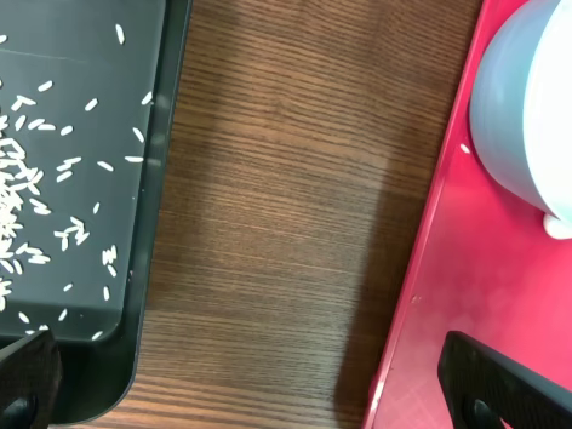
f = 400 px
(1) The red tray at x=538, y=293 is to the right of the end effector, true?
A) No
B) Yes
Solution: B) Yes
(2) how far is the red tray at x=538, y=293 in front of gripper along the direction its pointing
A) 24 centimeters
B) 11 centimeters
Solution: B) 11 centimeters
